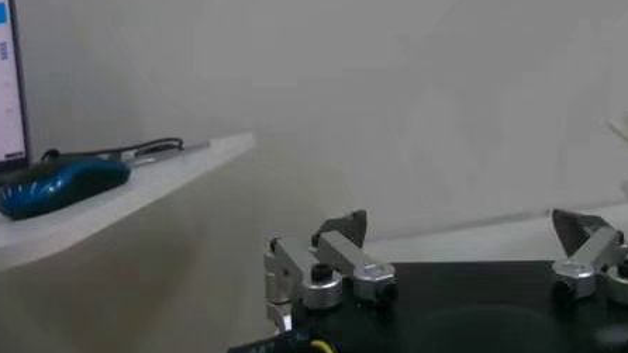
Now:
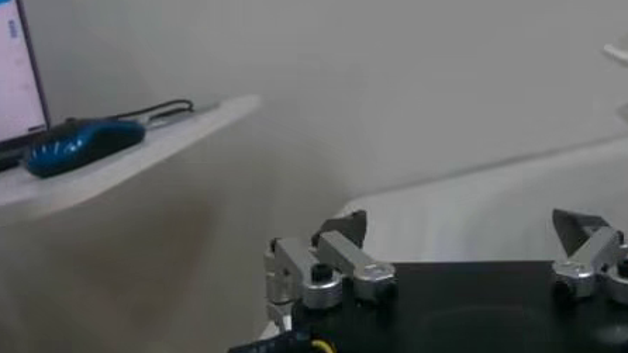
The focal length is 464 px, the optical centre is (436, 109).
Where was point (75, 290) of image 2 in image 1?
[34, 324]
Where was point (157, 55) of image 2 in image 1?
[150, 85]
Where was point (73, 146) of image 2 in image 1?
[52, 188]
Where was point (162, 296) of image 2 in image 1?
[128, 336]
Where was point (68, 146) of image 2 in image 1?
[46, 187]
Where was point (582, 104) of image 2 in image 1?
[579, 165]
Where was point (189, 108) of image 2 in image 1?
[178, 146]
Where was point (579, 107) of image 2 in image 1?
[576, 168]
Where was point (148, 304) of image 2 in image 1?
[112, 344]
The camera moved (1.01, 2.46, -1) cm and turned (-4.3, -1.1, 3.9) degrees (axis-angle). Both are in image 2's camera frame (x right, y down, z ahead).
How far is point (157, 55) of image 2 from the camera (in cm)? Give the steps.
Same point in image 1: (150, 85)
Lens distortion: small
Corrected for the turn = (150, 85) rotated by (4.3, 1.1, -3.9) degrees = (159, 70)
Parallax in y = 70 − 55 = 15 px
Pixels from centre = 70 − 109 = -39 px
Depth = (focal length × move down − pixels from centre × move ahead) / parallax = (464 × 2.46 − (-39) × (-1)) / 15 = (1141.44 − 39) / 15 = 1102.44 / 15 = 73.5 cm
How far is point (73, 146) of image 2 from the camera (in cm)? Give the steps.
Same point in image 1: (52, 188)
Lens distortion: small
Corrected for the turn = (52, 188) rotated by (4.3, 1.1, -3.9) degrees = (76, 176)
Parallax in y = 176 − 146 = 30 px
Pixels from centre = 176 − 109 = 67 px
Depth = (focal length × move down − pixels from centre × move ahead) / parallax = (464 × 2.46 − 67 × (-1)) / 30 = (1141.44 − (-67)) / 30 = 1208.44 / 30 = 40.3 cm
